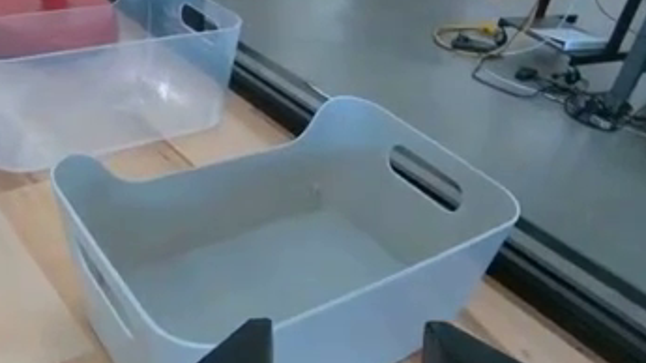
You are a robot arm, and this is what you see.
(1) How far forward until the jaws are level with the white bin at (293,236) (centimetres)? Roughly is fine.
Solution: 26
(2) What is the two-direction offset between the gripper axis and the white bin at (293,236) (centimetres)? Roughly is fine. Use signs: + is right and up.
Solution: [-1, -8]
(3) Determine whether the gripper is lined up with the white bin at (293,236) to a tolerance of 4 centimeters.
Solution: No.
